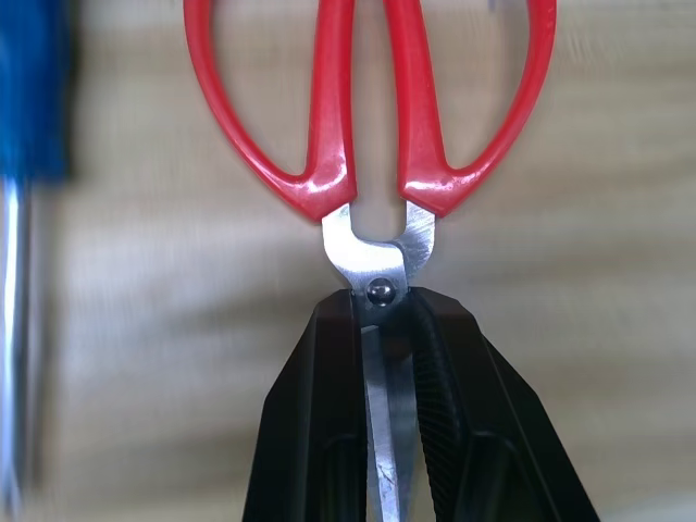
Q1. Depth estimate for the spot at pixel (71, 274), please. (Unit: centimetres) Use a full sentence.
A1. Seen from the camera, the spot at pixel (71, 274) lies at a depth of 10.0cm.

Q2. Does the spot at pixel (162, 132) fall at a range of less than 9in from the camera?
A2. yes

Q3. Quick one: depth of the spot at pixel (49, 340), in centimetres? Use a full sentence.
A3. In camera coordinates, the spot at pixel (49, 340) has a depth of 9.9cm.

